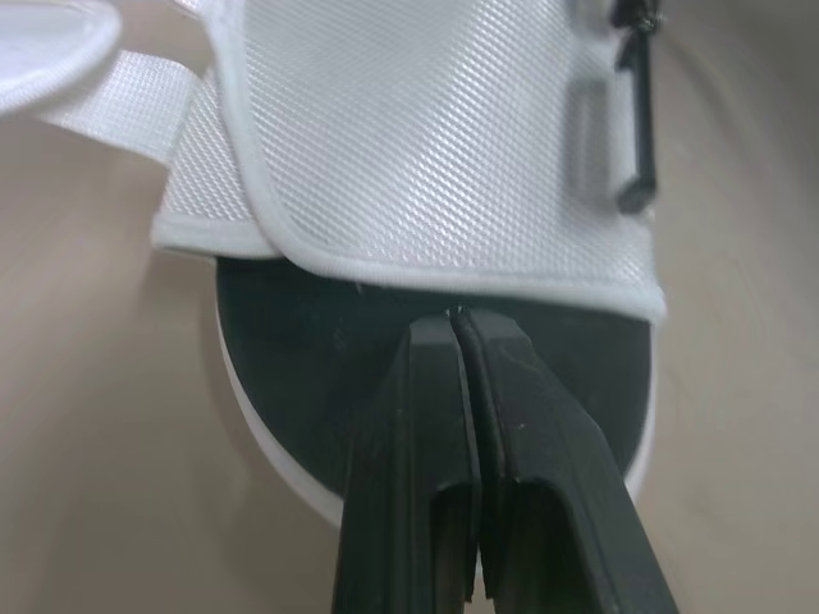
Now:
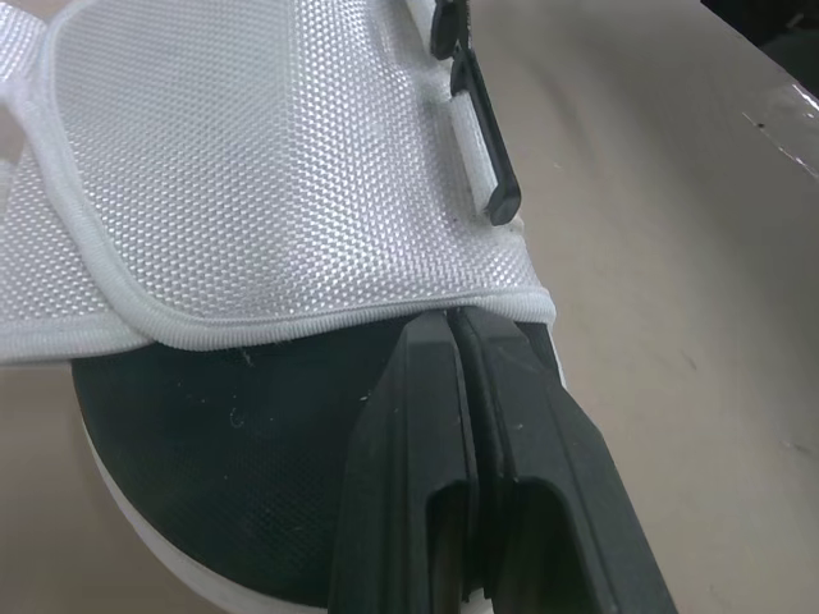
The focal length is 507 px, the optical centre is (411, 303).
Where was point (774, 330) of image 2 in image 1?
out of view
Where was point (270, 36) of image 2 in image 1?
out of view
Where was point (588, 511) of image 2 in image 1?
on the gripper
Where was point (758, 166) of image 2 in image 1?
out of view
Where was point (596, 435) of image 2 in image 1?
on the gripper
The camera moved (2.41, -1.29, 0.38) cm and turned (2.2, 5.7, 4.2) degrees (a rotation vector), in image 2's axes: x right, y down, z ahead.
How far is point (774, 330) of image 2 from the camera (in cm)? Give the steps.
Match in image 1: out of view, so can't triangulate
Depth by eye: about 14.7 cm
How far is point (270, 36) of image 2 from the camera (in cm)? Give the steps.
Match in image 1: out of view, so can't triangulate
Depth by eye: about 12.1 cm
